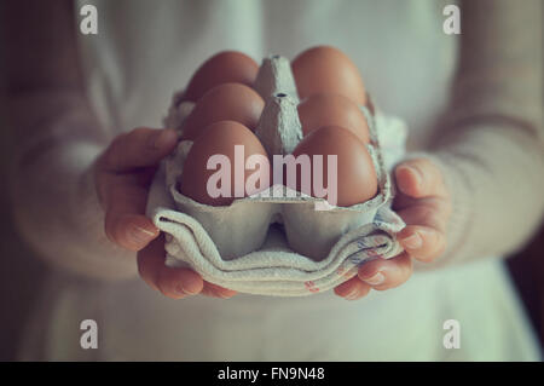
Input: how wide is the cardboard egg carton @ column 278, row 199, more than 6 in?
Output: no
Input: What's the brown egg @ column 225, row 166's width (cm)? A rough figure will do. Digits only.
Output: 5
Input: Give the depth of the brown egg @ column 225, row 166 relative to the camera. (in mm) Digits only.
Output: 395
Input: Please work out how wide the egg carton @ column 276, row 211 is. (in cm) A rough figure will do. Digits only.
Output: 12
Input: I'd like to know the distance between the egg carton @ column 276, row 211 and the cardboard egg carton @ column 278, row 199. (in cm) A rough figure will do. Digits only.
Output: 3
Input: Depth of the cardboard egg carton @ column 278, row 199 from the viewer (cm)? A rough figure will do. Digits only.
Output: 38
